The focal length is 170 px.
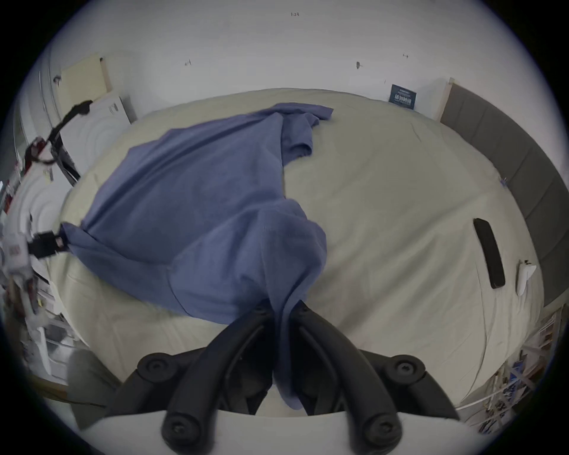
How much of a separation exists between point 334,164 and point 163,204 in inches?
11.20

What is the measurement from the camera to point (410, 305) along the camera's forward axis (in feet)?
0.456

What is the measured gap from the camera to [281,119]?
31.9 centimetres

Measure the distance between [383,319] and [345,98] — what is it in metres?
0.785

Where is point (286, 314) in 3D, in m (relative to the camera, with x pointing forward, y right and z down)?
(0.089, 0.001, 0.050)

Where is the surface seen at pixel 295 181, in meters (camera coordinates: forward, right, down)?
(0.237, 0.016, -0.067)

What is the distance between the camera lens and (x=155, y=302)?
0.145 m

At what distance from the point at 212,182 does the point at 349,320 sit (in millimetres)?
255

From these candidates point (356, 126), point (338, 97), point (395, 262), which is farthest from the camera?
point (338, 97)

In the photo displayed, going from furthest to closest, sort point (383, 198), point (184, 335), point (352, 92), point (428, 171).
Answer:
point (352, 92) > point (428, 171) > point (383, 198) > point (184, 335)

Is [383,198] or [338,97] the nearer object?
[383,198]

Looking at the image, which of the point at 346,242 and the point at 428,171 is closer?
the point at 346,242

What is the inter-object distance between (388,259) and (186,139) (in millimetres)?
430

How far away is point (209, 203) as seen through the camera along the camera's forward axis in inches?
8.60

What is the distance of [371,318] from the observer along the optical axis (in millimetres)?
138

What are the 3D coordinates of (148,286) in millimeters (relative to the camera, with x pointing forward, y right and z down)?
(148, -161, 69)

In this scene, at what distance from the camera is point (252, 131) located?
30.3cm

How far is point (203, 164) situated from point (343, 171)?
0.777ft

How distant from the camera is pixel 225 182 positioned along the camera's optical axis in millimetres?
235

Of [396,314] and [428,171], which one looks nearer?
[396,314]

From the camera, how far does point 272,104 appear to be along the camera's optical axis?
0.470m

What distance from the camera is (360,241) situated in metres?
0.184

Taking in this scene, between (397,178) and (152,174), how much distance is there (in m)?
0.459
